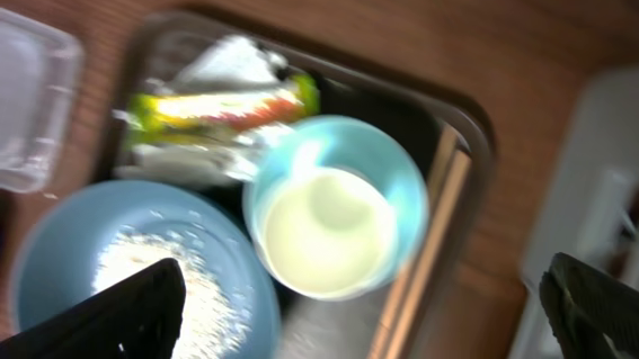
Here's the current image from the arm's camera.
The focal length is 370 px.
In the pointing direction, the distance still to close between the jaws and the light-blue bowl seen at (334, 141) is 0.159 meters.
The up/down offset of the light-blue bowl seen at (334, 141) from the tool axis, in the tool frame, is 0.024 meters down.
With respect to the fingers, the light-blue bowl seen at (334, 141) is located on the left.
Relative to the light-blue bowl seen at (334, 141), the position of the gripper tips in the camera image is lower.
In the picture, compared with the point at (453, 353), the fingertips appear higher.
